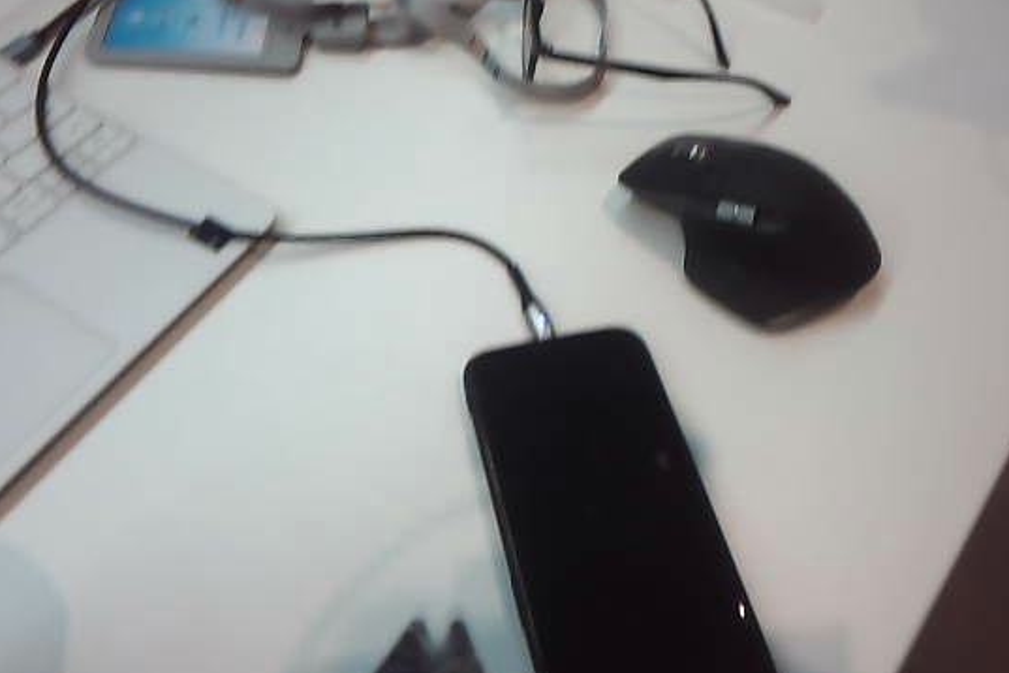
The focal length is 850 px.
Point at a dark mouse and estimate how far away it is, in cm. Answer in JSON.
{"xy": [778, 245], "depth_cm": 36.8}
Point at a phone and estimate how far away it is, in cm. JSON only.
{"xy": [645, 640], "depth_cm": 30.2}
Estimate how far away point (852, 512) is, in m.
0.343
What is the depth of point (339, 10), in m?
0.462
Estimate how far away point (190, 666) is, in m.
0.298
